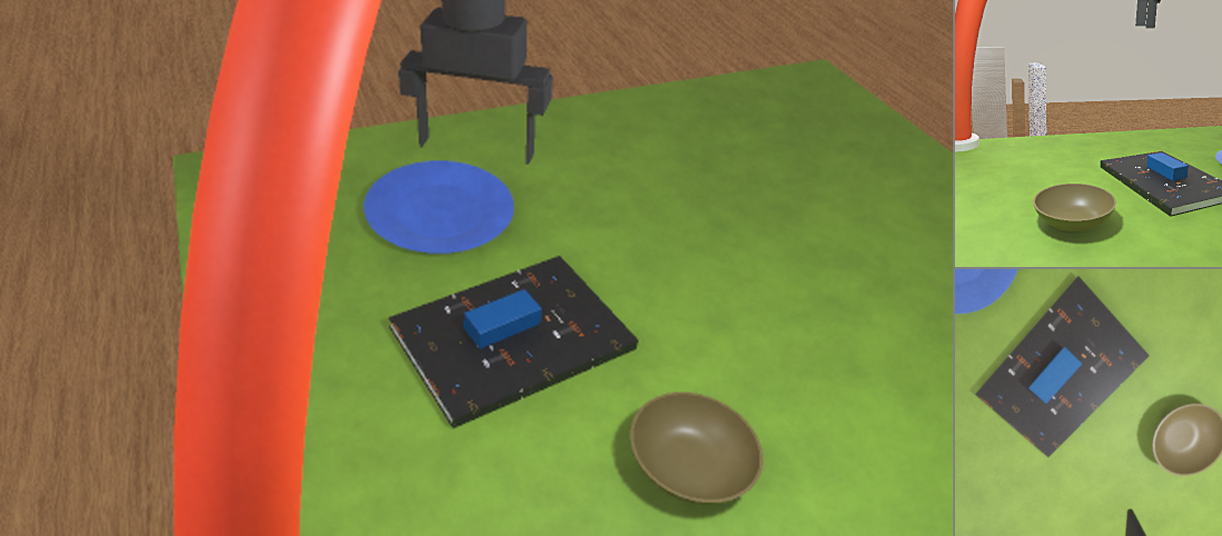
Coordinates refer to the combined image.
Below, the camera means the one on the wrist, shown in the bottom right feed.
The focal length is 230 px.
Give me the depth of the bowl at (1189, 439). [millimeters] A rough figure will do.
About 412 millimetres

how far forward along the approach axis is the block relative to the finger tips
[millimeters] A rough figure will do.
About 244 millimetres

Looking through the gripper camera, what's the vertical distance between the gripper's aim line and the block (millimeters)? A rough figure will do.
Up by 67 millimetres

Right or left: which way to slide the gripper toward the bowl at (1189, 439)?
Right

